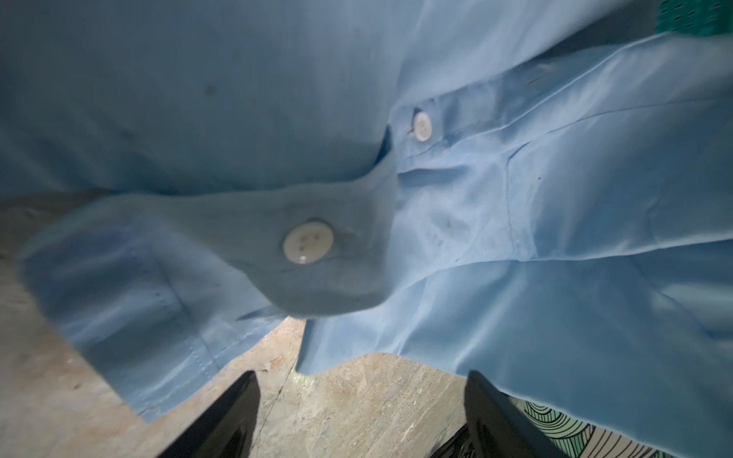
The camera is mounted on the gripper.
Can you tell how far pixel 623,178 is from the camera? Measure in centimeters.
approx. 15.7 centimeters
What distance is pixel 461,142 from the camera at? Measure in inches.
approx. 4.9 inches
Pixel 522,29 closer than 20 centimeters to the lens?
yep
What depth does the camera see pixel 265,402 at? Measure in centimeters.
approx. 14.1 centimeters
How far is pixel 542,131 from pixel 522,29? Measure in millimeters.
approx. 51 millimeters
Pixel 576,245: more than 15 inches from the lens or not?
nope
